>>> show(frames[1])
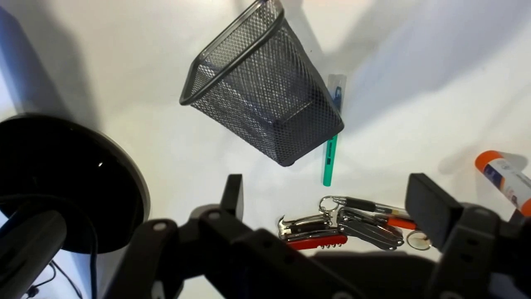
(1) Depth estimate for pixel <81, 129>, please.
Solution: In camera coordinates, pixel <81, 129> has a depth of 12.9 in.
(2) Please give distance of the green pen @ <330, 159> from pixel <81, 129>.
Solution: In the real scene, the green pen @ <330, 159> and pixel <81, 129> are separated by 10.8 in, point to point.
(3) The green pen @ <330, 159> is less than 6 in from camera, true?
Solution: no
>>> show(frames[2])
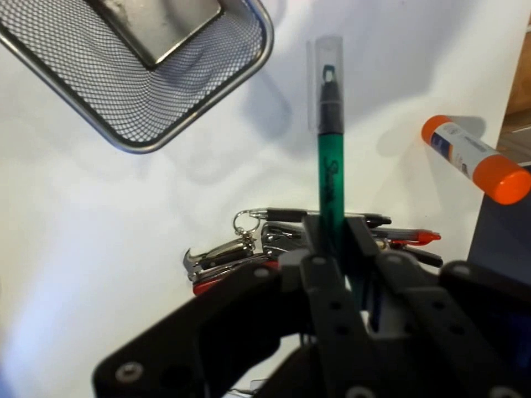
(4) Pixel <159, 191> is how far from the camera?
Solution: In this image, the depth of pixel <159, 191> is roughly 13.7 in.
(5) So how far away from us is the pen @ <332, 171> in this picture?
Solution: From the viewpoint of this photo, the pen @ <332, 171> is 6.2 in away.
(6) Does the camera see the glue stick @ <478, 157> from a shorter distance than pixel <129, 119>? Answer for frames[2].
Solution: no
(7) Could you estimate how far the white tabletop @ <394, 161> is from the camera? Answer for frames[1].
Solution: The white tabletop @ <394, 161> lies at roughly 13.8 in from the camera.
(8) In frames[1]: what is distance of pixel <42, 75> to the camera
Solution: The camera sees pixel <42, 75> at a depth of 12.1 in.
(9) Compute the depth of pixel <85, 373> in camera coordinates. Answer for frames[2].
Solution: Pixel <85, 373> lies at roughly 17.8 in from the camera.
